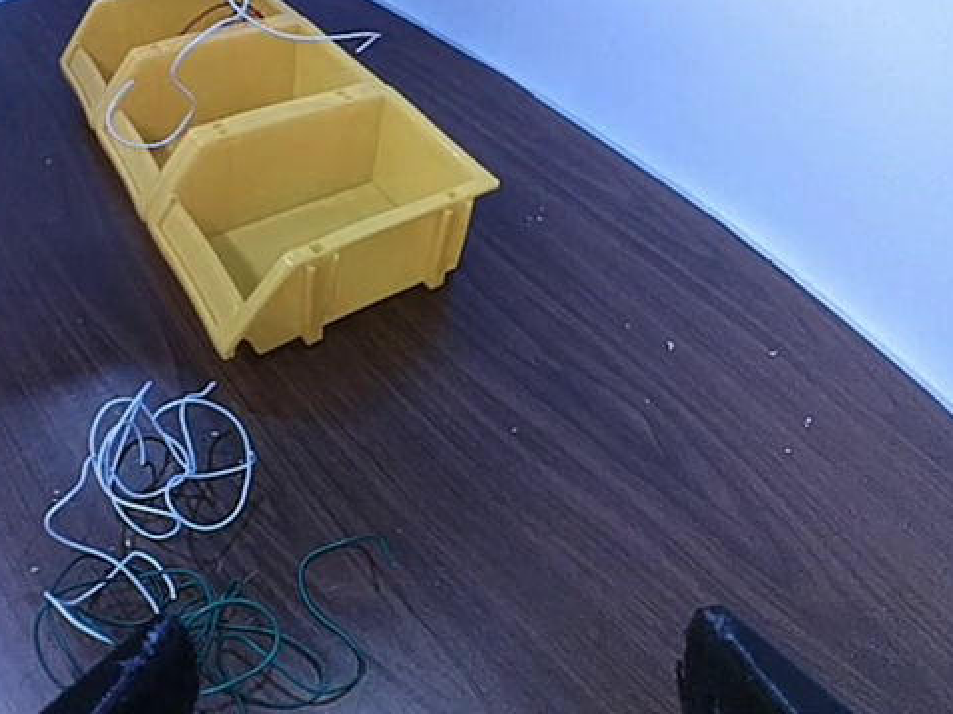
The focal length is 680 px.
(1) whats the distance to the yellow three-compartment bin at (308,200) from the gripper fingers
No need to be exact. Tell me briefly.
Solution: Close to 399 mm.
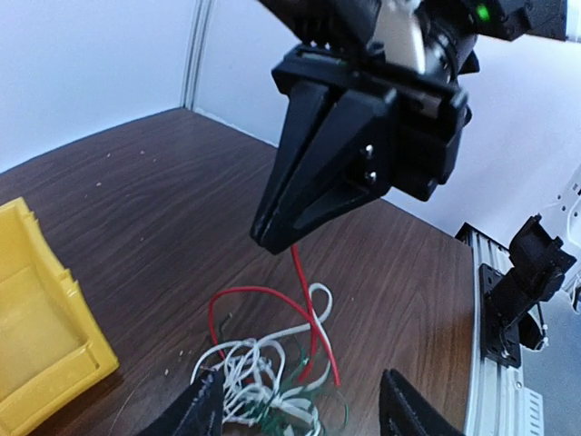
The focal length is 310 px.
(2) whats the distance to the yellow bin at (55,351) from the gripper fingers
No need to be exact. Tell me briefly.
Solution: Close to 234 mm.
